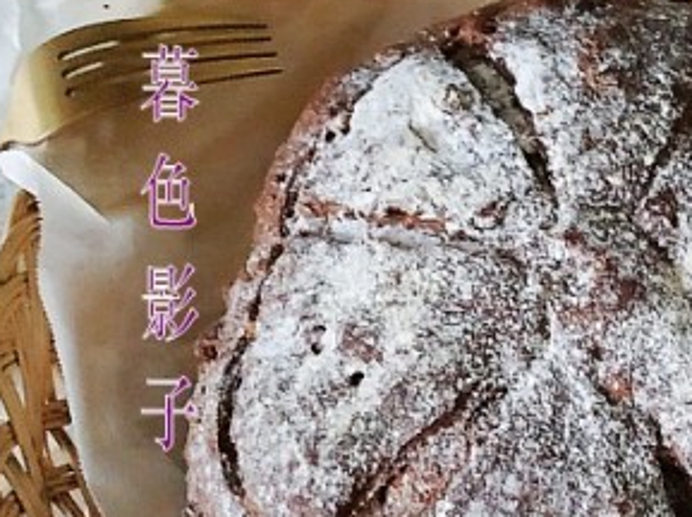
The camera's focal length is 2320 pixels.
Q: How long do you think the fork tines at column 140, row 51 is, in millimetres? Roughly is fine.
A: approx. 55 mm
